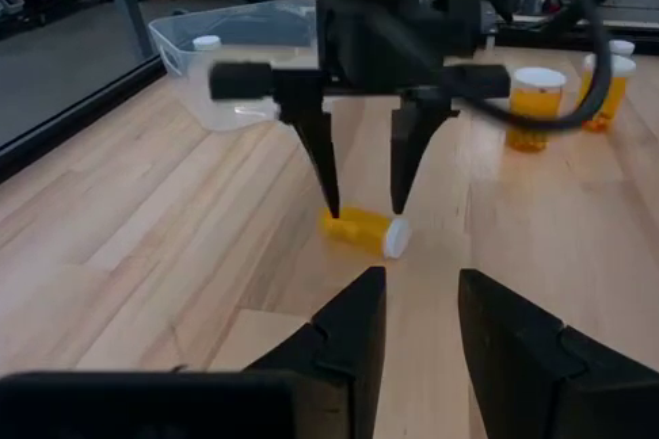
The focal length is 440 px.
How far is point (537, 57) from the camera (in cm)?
63.5
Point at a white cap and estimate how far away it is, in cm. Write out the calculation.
Position in the image: (396, 237)
Opposite edges: (387, 258), (405, 220)
Apparent size = √((405 − 387)² + (258 − 220)²) = 42 px
Physical size ≈ 2.9 cm
Distance = focal length × physical size / apparent size = 440 × 2.9 / 42 = 30.4 cm
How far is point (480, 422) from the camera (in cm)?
21.4
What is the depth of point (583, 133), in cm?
44.9
